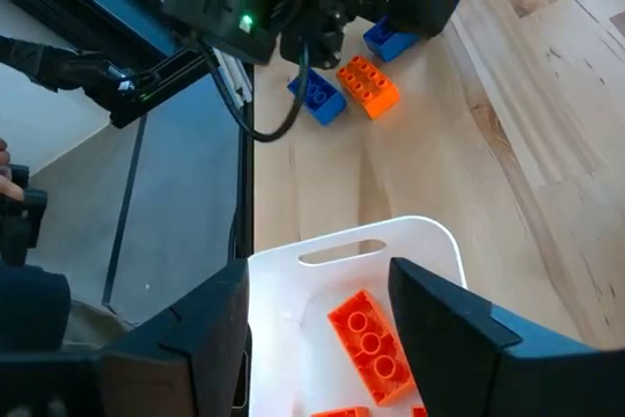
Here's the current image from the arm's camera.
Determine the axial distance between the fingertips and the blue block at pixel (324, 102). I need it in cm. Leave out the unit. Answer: 27.6
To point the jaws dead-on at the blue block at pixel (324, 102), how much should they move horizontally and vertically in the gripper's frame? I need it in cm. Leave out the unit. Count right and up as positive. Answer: [2.7, 2.6]
